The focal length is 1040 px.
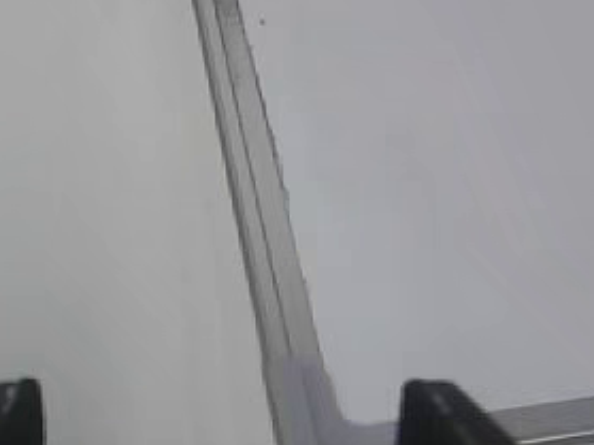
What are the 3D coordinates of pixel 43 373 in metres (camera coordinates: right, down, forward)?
(-0.091, 0.054, 0.371)

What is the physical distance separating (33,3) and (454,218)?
0.709 ft

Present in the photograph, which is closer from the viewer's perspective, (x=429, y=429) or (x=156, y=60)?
(x=429, y=429)

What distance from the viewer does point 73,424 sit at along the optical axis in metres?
0.361

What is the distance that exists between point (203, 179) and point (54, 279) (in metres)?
0.072

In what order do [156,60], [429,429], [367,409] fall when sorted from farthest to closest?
1. [156,60]
2. [367,409]
3. [429,429]

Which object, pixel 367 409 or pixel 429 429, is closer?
pixel 429 429

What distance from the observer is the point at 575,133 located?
1.393 feet

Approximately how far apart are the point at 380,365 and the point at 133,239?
0.106 metres

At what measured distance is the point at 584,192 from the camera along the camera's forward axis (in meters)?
0.409

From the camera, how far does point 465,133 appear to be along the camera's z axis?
424 mm

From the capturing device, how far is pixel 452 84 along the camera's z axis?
1.435ft

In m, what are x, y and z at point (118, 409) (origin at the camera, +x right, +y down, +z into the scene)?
(-0.062, 0.065, 0.364)

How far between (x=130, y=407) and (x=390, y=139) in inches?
5.82

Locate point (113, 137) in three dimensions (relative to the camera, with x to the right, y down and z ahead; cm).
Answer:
(-7.6, -3.5, 42.8)

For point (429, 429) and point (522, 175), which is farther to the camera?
point (522, 175)

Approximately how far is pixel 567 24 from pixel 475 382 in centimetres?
17.2

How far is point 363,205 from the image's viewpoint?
40.5 centimetres

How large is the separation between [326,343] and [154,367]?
0.062 m

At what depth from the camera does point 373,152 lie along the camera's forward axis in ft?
1.372

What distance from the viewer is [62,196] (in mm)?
412

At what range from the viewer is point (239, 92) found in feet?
1.422

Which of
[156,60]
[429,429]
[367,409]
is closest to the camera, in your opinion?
[429,429]
